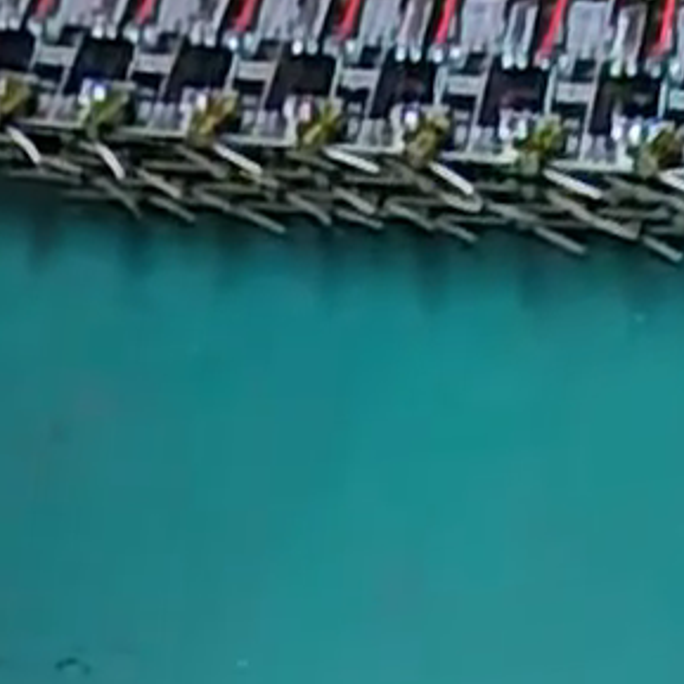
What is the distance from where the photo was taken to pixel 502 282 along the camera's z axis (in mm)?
258

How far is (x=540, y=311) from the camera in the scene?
25.2cm

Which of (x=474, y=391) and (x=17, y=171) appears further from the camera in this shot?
(x=17, y=171)

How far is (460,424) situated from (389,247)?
0.038 m

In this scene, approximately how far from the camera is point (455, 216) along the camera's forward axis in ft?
0.852

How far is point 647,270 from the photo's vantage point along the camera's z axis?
25.5 centimetres

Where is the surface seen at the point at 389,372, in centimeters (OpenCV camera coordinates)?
(0.7, 0.5, 24.7)

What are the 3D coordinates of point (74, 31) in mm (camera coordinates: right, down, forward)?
(-41, -47, 259)

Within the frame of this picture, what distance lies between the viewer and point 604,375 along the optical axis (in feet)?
0.793

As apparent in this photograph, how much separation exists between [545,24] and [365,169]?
35 millimetres

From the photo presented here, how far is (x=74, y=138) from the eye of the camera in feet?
0.824

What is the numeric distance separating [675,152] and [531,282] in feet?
0.118

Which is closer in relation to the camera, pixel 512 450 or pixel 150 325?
pixel 512 450

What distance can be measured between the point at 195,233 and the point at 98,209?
0.053 ft

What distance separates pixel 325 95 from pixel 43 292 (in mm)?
58

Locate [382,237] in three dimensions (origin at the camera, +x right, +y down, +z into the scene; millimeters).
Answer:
(6, -16, 265)

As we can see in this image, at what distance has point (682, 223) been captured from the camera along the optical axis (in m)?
0.251

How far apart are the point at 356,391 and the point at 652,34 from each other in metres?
0.067

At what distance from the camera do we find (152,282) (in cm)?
26.4

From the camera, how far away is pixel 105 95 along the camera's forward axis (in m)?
0.248
